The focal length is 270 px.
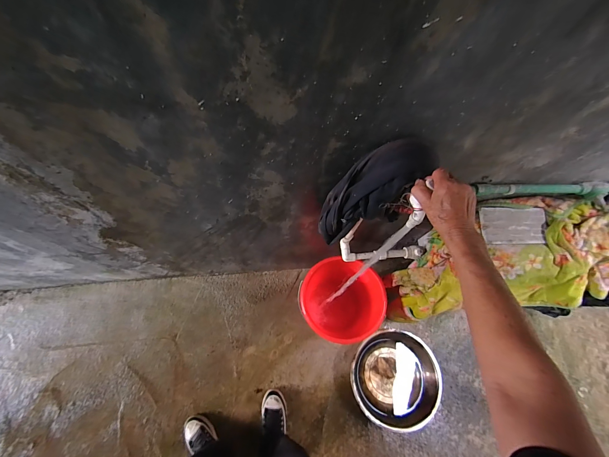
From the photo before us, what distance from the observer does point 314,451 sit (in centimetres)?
104.6

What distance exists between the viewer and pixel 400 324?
126.5 centimetres

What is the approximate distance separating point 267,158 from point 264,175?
0.060m

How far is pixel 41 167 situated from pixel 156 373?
97.9 centimetres

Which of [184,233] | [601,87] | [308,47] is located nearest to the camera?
[308,47]

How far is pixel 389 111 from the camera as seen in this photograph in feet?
1.403

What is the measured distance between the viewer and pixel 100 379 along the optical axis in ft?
3.672

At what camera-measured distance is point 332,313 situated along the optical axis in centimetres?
117.4

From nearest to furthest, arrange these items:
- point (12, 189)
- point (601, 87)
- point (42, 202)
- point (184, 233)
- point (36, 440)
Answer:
1. point (601, 87)
2. point (12, 189)
3. point (42, 202)
4. point (184, 233)
5. point (36, 440)

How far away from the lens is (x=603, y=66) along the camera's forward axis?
384 mm

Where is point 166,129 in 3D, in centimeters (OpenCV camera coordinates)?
(-21.4, -15.4, 42.3)

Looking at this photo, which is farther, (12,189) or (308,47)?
(12,189)

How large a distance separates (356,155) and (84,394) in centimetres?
139.4

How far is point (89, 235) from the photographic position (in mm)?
762

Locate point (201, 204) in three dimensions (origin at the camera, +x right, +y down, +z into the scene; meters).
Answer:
(-0.250, -0.059, 0.660)

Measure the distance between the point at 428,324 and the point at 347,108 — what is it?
113.5 cm

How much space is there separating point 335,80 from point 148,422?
1.350 m

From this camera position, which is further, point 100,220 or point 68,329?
point 68,329

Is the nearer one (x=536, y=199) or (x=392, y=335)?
(x=536, y=199)

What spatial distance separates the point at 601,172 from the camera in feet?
2.219

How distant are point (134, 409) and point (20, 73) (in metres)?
1.225

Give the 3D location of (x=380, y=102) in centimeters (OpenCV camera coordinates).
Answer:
(11.4, -18.9, 41.0)

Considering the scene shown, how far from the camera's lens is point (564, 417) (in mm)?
205
